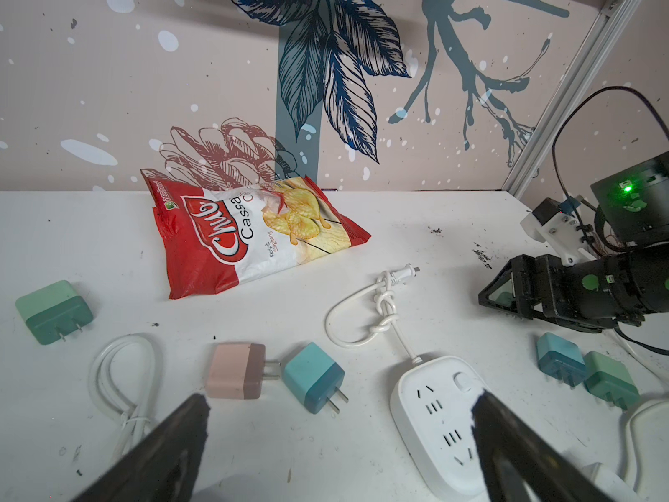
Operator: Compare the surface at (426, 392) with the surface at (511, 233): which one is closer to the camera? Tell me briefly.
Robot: Should be the surface at (426, 392).
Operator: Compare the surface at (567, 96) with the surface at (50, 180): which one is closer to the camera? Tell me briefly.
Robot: Should be the surface at (50, 180).
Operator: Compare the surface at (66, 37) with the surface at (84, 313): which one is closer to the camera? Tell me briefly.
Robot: Should be the surface at (84, 313).
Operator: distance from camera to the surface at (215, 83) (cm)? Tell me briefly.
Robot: It's about 43.4 centimeters away.
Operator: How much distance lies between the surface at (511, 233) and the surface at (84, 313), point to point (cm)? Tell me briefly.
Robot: roughly 69.2 centimeters
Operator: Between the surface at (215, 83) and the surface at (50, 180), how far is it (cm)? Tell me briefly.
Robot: Roughly 28.6 centimeters.
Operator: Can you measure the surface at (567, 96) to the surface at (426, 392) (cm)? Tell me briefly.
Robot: Best guess: 73.7 centimeters.
